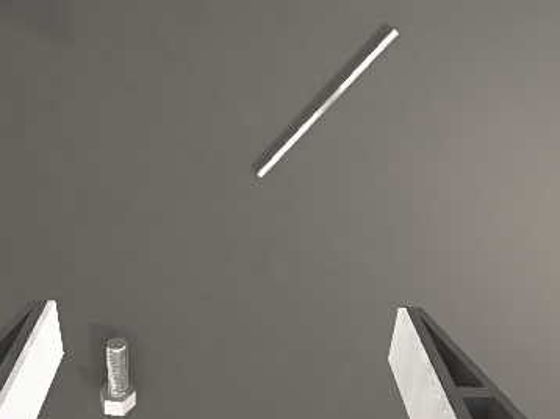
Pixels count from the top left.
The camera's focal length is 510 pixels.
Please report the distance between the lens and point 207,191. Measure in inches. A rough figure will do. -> Maybe 9 in.
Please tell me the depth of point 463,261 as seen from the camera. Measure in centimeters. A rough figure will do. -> 24 cm.
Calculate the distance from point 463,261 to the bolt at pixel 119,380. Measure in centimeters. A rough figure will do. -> Around 17 cm.
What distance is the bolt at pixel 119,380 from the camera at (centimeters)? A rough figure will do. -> Estimated at 25 cm.
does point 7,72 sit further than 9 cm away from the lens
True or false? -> true
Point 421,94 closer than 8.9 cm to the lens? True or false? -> false
